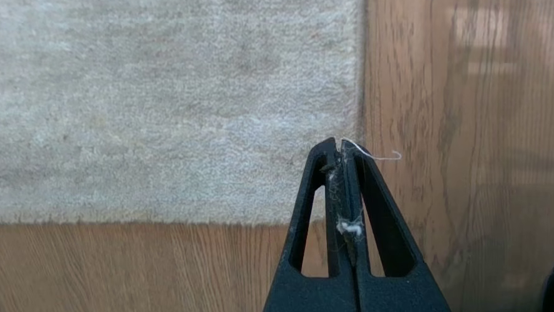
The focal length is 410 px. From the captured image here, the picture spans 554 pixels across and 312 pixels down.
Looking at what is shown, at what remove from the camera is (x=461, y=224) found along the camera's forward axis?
0.490 metres

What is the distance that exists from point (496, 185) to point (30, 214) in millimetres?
580

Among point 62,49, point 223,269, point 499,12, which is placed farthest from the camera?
point 223,269

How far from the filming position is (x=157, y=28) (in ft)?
1.469

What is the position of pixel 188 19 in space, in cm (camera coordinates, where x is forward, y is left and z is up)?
(44.2, 9.3, 14.3)

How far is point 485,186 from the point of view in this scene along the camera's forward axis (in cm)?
47.4

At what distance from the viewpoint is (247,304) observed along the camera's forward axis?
0.550 meters

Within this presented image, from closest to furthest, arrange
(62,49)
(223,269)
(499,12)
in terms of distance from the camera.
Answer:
1. (499,12)
2. (62,49)
3. (223,269)

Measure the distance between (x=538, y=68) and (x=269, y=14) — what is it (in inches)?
11.74

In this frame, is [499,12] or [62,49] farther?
[62,49]

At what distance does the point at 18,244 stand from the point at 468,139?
23.26 inches

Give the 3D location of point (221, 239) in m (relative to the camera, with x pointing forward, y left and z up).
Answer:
(0.524, 0.071, -0.107)

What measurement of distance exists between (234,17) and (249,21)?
0.016 m

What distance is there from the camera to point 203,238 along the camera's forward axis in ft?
1.727

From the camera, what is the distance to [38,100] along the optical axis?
48.5 centimetres

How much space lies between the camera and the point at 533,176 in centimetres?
46.4

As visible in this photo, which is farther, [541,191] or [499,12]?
[541,191]

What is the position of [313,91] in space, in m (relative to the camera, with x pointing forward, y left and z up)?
(0.449, -0.041, 0.070)

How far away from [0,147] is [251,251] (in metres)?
0.328

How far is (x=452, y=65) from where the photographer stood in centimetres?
43.9

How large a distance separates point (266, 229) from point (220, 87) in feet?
0.607

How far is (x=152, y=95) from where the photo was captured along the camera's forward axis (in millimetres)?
470
